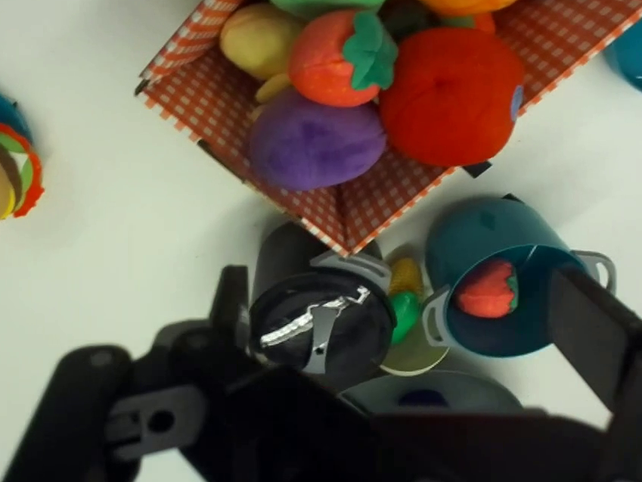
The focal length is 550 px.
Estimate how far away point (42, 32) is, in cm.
39.6
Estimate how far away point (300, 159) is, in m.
0.315
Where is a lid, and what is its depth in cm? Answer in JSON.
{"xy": [324, 312], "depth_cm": 40.3}
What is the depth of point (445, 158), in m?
0.305
